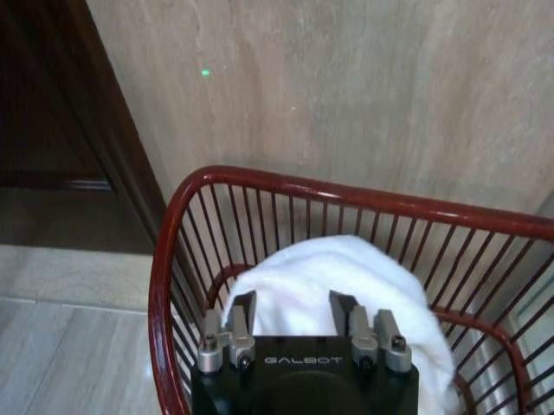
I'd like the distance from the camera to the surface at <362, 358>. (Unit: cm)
about 13.4 cm

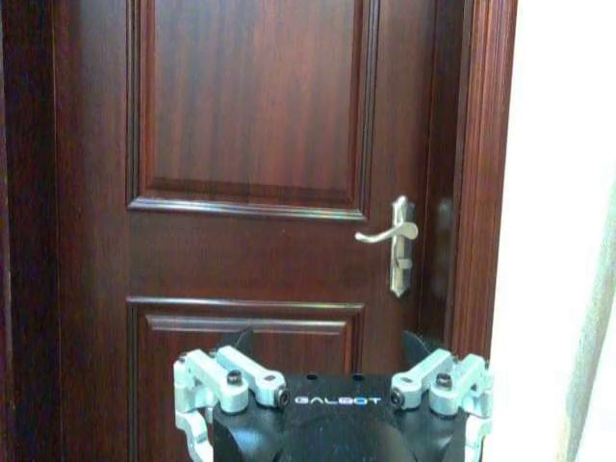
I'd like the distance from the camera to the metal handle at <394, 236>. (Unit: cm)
about 60.9 cm

